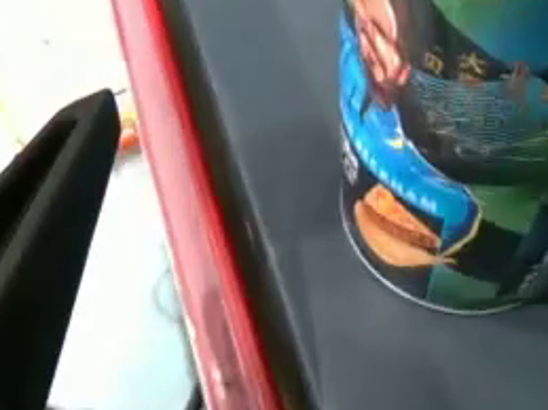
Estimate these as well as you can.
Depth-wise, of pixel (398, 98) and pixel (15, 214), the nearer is pixel (15, 214).
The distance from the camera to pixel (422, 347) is 0.19 m.
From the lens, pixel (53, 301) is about 0.10 m away.
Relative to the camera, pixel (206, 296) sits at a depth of 0.22 m.
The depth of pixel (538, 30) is 0.10 m.
